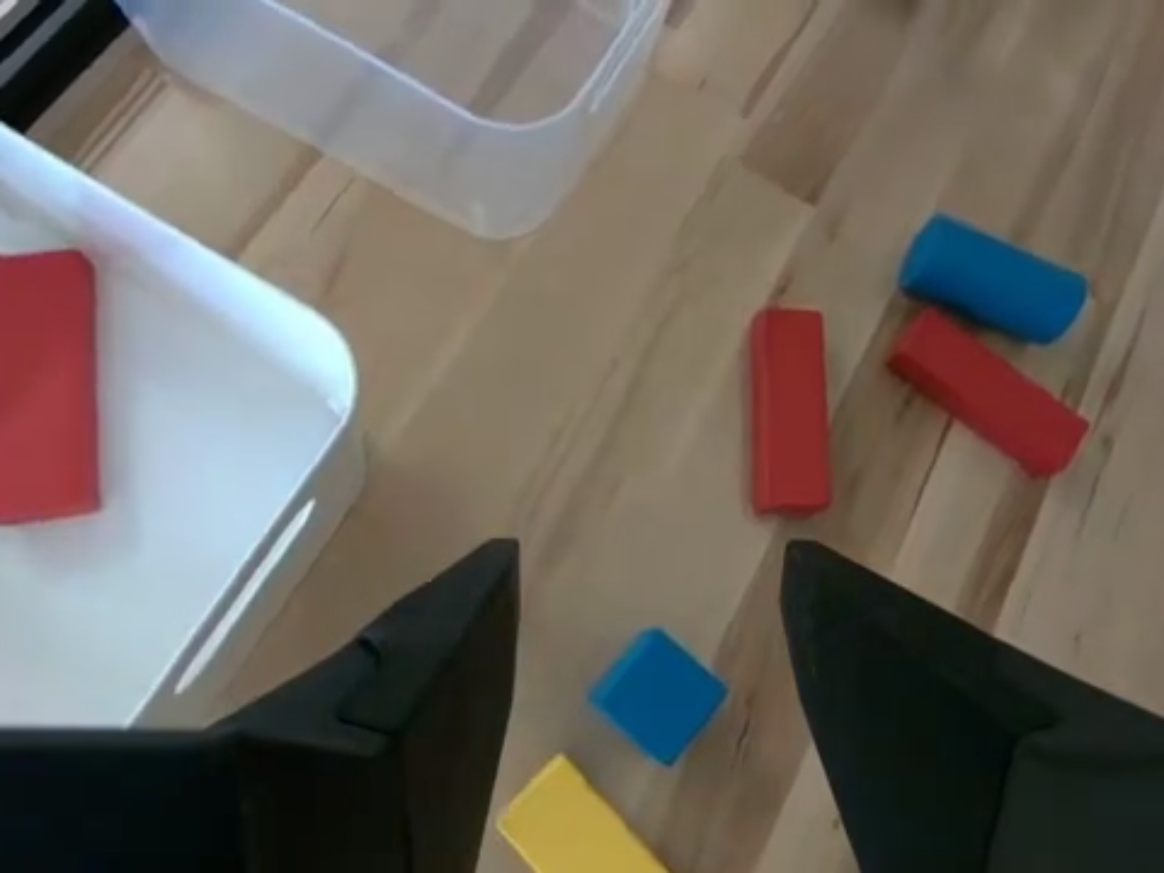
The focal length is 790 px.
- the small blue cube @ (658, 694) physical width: 3.4 centimeters.
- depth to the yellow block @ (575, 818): 24.9 centimeters.
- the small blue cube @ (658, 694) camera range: 24.1 centimeters.
